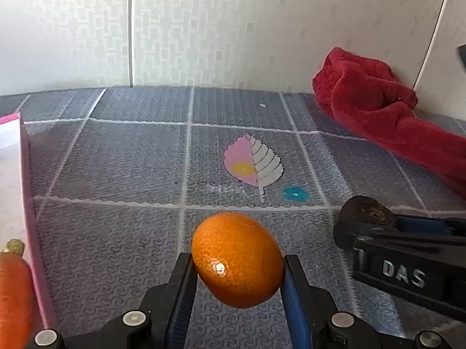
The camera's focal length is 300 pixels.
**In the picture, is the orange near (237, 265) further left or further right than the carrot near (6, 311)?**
right

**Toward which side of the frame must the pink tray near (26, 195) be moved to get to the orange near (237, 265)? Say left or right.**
right

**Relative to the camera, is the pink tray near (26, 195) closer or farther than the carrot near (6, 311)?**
farther

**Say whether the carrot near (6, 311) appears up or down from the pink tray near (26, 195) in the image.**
down

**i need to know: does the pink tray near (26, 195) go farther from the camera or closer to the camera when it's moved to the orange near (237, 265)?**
closer

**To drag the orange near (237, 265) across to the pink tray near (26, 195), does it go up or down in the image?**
up

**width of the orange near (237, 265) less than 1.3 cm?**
nope

